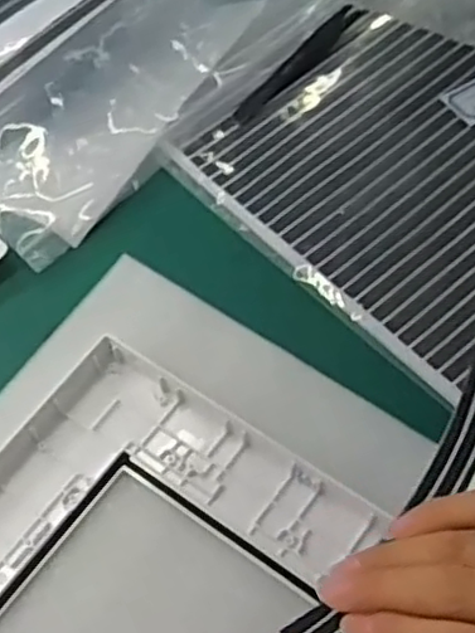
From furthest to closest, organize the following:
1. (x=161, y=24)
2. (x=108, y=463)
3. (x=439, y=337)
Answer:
(x=161, y=24) > (x=439, y=337) > (x=108, y=463)

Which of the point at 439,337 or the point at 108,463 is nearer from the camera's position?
the point at 108,463

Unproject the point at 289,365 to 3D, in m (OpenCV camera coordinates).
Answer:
(0.026, 0.026, 0.412)

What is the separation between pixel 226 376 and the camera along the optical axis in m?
0.398

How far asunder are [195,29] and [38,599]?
366 millimetres

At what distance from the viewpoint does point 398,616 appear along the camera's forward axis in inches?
10.64

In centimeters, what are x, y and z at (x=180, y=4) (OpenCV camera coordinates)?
(-3.7, -19.1, 52.2)

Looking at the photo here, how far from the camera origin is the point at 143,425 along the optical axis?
39.3 cm

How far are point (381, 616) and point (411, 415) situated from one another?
0.143 meters

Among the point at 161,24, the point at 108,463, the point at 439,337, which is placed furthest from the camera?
the point at 161,24

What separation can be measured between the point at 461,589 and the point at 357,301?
206mm

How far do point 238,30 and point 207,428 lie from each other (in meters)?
0.276

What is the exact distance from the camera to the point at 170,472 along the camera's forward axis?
0.378 m

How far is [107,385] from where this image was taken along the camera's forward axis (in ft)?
1.336

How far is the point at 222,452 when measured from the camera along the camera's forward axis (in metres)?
0.382

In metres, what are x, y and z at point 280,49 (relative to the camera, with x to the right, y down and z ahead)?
(0.026, -0.168, 0.539)

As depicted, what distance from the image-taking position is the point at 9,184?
18.14 inches

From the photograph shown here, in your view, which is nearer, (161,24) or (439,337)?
(439,337)

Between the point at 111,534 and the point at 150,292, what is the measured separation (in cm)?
13.6

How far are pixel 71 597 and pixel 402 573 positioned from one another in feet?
0.514

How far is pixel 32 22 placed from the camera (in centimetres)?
50.4

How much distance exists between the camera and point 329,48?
533mm
